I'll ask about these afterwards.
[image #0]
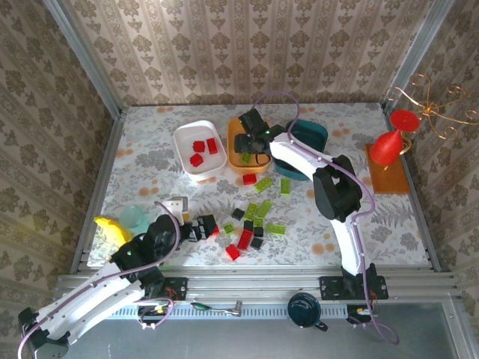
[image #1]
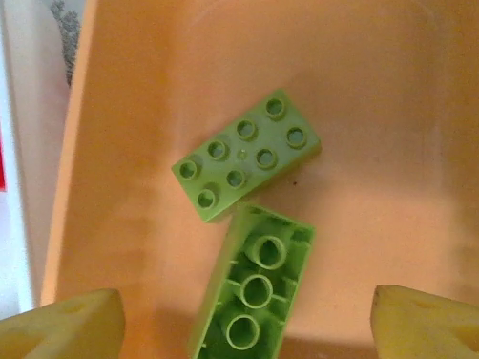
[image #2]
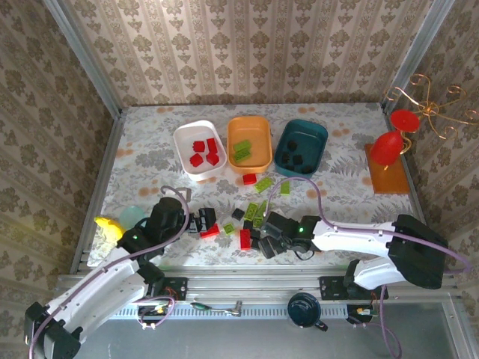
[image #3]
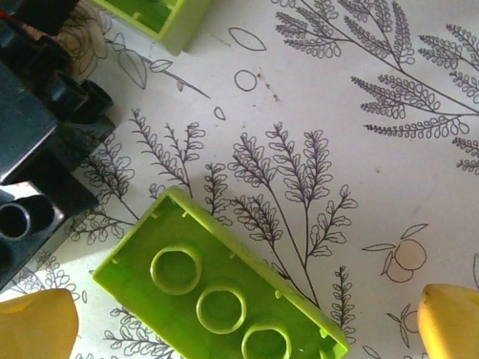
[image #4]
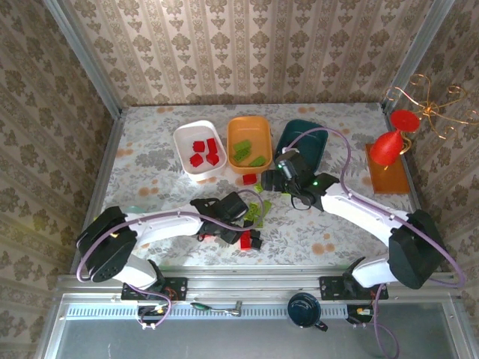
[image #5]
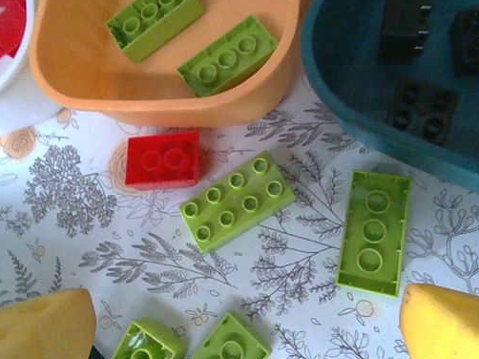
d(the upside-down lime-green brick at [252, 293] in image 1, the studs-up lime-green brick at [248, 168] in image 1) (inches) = 2.1
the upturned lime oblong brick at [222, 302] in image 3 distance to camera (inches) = 4.2
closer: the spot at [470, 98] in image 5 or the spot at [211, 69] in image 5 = spot at [470, 98] in image 5
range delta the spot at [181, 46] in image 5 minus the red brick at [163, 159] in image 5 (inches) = 1.4
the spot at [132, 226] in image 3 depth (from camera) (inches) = 4.3
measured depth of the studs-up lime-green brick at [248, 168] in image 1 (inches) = 6.5
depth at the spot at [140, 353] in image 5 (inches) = 8.4
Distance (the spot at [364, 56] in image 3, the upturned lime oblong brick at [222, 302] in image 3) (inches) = 3.1
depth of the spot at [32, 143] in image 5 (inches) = 11.4
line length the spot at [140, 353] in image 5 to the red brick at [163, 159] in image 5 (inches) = 4.5
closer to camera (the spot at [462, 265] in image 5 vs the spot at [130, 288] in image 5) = spot at [462, 265] in image 5
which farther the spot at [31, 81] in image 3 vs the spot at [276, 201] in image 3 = spot at [276, 201] in image 3
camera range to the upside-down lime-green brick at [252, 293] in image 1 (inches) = 5.8
